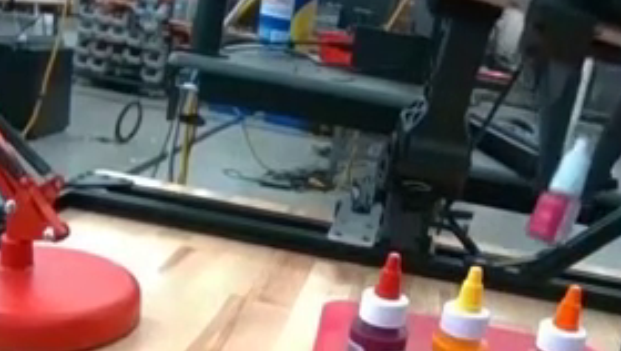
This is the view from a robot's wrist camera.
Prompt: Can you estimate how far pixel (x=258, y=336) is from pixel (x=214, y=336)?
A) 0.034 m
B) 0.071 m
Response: A) 0.034 m

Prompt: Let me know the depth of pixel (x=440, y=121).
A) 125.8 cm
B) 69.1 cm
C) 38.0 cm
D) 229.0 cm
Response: B) 69.1 cm

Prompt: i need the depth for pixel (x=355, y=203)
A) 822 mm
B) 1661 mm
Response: A) 822 mm

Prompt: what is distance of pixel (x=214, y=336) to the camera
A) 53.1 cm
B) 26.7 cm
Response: A) 53.1 cm

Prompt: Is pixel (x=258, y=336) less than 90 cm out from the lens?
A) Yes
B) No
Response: A) Yes

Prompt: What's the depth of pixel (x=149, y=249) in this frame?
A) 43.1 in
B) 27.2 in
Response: B) 27.2 in

